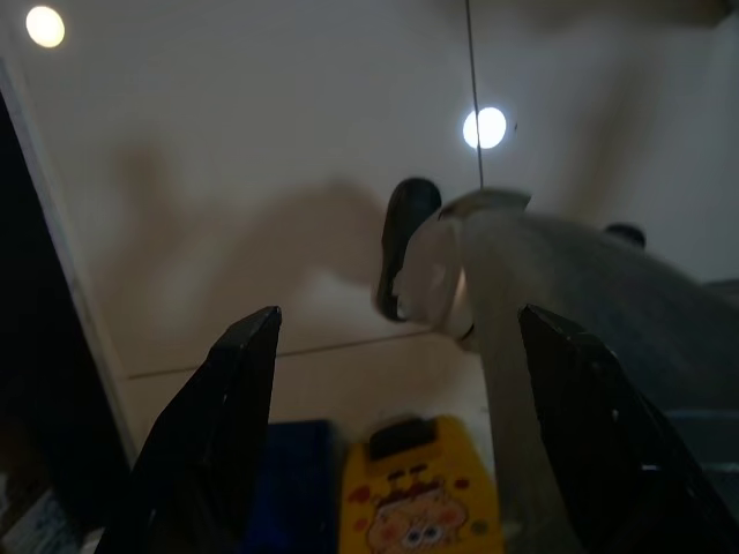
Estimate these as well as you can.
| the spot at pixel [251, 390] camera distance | 8.9 centimetres |
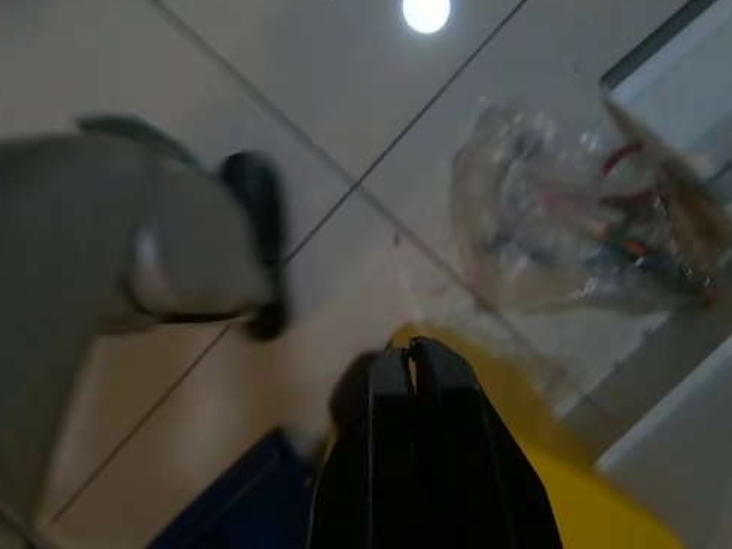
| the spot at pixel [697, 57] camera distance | 53.6 centimetres |
